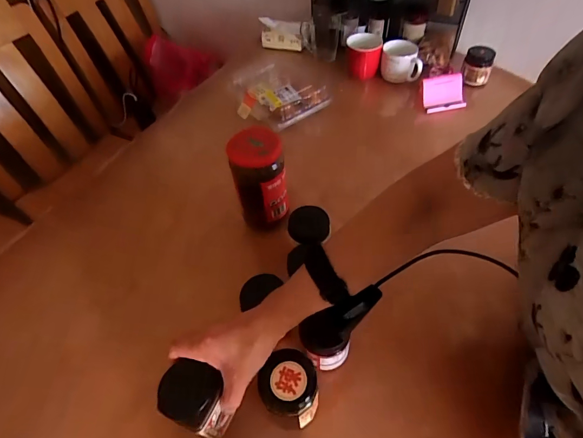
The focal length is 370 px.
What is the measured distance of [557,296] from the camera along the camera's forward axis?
0.260 m

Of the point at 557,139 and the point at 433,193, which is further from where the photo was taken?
the point at 433,193

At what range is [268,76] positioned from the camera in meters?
0.957

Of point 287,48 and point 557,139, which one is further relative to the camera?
point 287,48

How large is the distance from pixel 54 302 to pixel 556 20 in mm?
1232

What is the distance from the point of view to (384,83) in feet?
3.059

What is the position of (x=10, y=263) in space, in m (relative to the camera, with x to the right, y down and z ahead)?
(-0.472, 0.073, 0.634)

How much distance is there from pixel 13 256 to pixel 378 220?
0.628m

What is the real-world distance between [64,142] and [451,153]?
1.300 meters

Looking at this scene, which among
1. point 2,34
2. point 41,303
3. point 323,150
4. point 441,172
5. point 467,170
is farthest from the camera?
point 2,34

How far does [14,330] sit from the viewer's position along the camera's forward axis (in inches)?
22.18

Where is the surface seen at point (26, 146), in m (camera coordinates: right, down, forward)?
(-0.833, -0.232, 1.169)

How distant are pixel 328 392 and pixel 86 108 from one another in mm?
1250

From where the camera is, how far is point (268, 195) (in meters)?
0.587

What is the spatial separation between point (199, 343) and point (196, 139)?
57.8 cm

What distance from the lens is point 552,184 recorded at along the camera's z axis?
0.254m

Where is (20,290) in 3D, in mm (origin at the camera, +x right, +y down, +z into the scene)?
(-438, 114, 612)

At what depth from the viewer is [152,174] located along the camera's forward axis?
799 millimetres

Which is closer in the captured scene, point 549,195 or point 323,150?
point 549,195

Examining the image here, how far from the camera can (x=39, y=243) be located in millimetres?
674

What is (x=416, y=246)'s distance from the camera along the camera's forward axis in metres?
0.386

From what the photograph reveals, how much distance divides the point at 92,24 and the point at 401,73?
3.409 ft

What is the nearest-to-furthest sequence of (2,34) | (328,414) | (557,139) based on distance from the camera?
1. (557,139)
2. (328,414)
3. (2,34)
